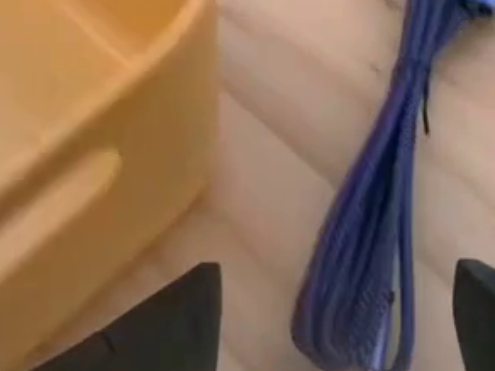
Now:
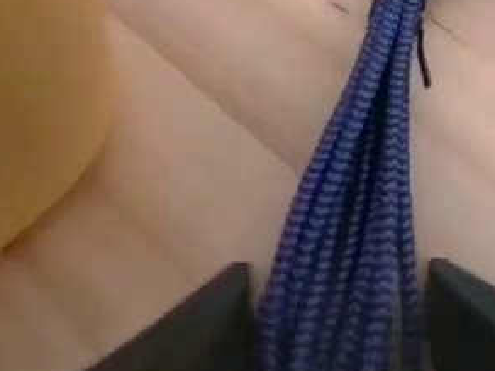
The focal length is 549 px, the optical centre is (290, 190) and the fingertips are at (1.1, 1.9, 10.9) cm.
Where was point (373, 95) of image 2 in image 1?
[388, 139]
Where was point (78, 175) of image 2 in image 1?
[194, 197]
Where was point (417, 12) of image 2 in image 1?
[424, 80]
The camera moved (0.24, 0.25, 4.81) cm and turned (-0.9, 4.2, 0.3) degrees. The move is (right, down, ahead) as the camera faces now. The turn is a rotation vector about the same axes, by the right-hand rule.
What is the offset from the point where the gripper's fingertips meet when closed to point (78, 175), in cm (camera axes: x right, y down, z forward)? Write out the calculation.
In image 1: (194, 197)
Lens distortion: small
Without the rotation = (194, 197) rotated by (0.9, -4.2, -0.3) degrees = (152, 189)
Parallax in x = 152 - 78 = 74 px
Pixels from centre = 152 - 290 = -138 px
Depth = (focal length · move right - pixels from centre · move ahead) / parallax = (549 · 0.24 - (-138) · 4.81) / 74 = (131.76 - (-663.78)) / 74 = 795.54 / 74 = 10.8 cm
Right of the camera = (x - centre x) · depth / focal length = (78 - 290) · 10.8 / 549 = -4.2 cm
Down from the camera = (y - centre y) · depth / focal length = (175 - 190) · 10.8 / 549 = -0.3 cm
From the fingertips = (right, down, depth) - fingertips = (-4.2, -0.3, 10.8) - (1.1, 1.9, 10.9) = (-5.3, -2.2, -0.1) cm
Between the fingers? no
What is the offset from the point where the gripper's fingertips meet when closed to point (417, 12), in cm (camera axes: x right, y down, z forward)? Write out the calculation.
In image 1: (424, 80)
Lens distortion: small
Without the rotation = (424, 80) rotated by (0.9, -4.2, -0.3) degrees = (382, 72)
Parallax in y = 72 - 12 = 60 px
Pixels from centre = 72 - 190 = -118 px
Depth = (focal length · move down - pixels from centre · move ahead) / parallax = (549 · 0.25 - (-118) · 4.81) / 60 = (137.25 - (-567.58)) / 60 = 704.83 / 60 = 11.7 cm
Right of the camera = (x - centre x) · depth / focal length = (417 - 290) · 11.7 / 549 = 2.7 cm
Down from the camera = (y - centre y) · depth / focal length = (12 - 190) · 11.7 / 549 = -3.8 cm
From the fingertips = (right, down, depth) - fingertips = (2.7, -3.8, 11.7) - (1.1, 1.9, 10.9) = (1.6, -5.7, 0.8) cm
Between the fingers? no
